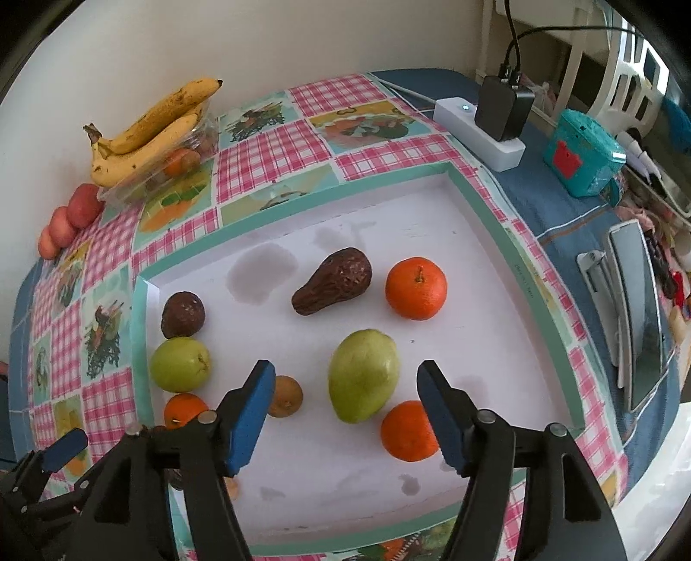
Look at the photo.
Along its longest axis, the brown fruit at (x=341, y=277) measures 0.054 m.
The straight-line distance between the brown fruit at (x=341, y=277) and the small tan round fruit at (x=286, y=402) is 0.081 m.
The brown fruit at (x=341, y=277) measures 0.027 m across.
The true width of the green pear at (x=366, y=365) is 0.038 m.
